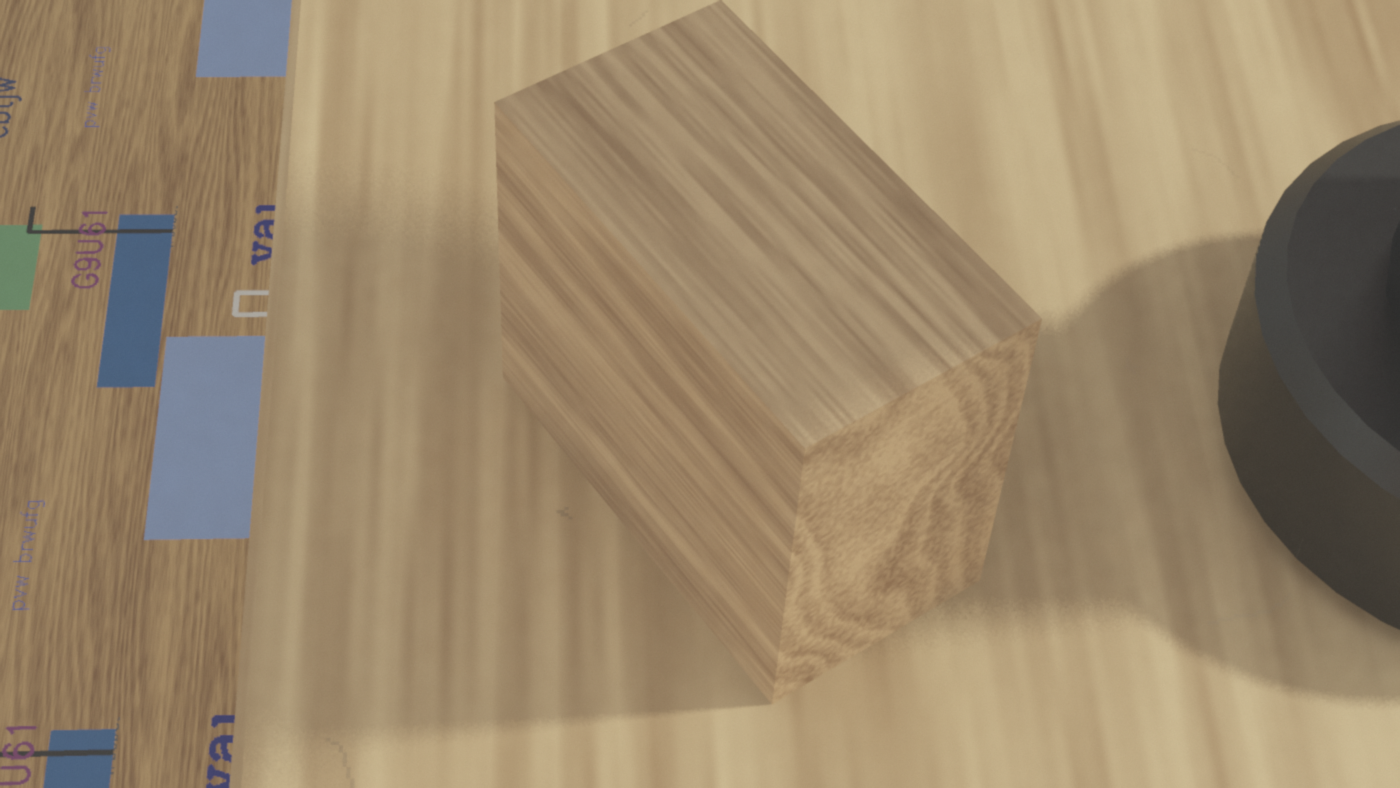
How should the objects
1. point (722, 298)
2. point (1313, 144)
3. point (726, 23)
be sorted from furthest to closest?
point (1313, 144)
point (726, 23)
point (722, 298)

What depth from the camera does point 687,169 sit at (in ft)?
1.117

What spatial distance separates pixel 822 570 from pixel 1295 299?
0.088 meters

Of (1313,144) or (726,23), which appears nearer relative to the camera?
(726,23)

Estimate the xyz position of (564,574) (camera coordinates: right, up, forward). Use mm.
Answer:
(-21, -28, 373)

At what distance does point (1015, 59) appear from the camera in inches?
17.65

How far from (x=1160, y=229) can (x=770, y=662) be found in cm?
12.0

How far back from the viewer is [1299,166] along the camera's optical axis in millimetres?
434

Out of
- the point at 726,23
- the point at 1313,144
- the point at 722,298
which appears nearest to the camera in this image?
the point at 722,298

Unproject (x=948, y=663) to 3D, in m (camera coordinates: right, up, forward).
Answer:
(0.037, -0.041, 0.366)

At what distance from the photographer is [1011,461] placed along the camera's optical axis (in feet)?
1.280

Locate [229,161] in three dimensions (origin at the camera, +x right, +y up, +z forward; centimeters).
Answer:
(-24.3, 12.0, 125.6)

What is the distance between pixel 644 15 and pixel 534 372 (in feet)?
0.319

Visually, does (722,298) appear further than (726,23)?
No

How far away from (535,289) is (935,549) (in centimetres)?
7.1

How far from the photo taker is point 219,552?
3.624 ft

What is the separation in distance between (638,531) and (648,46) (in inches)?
2.94

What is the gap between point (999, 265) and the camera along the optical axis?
416 mm

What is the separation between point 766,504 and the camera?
32.9 centimetres

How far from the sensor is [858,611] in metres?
0.356

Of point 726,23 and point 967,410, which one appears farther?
point 726,23

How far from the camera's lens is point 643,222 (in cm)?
33.4

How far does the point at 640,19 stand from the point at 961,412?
0.147 metres
